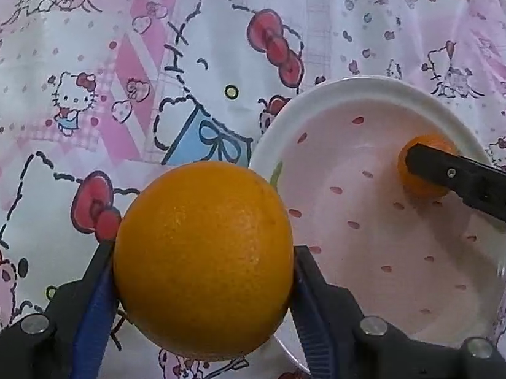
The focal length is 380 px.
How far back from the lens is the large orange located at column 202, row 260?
8.9 centimetres or so.
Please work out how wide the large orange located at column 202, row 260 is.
4.8 centimetres
